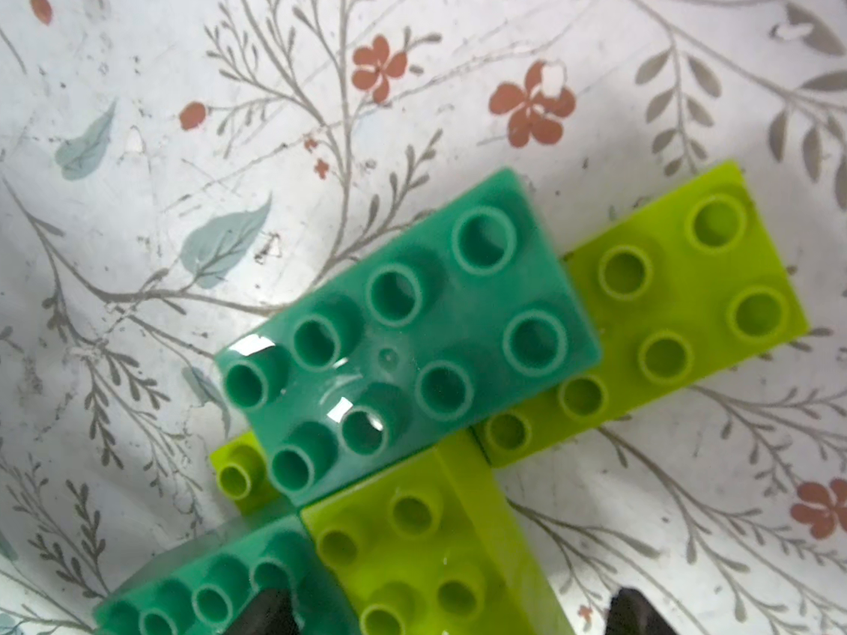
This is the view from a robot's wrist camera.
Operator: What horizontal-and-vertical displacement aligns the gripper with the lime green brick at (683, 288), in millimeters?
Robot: 38 millimeters to the right, 57 millimeters up
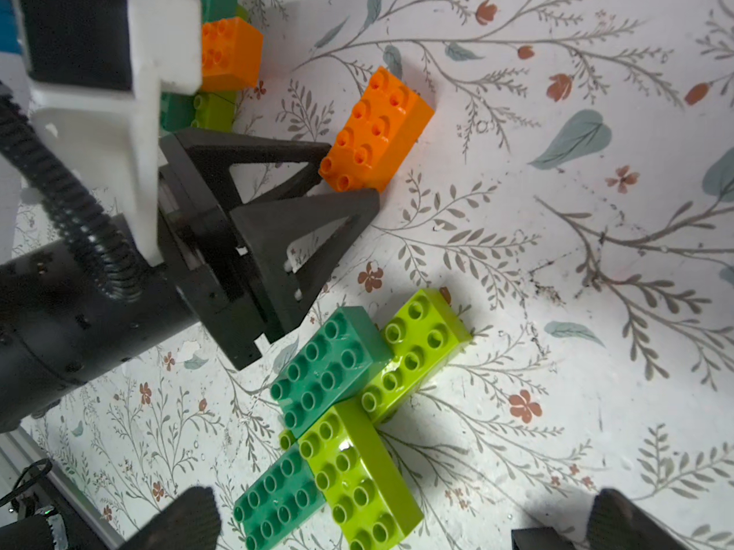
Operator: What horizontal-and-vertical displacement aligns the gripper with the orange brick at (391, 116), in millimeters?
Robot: 8 millimeters to the left, 74 millimeters up
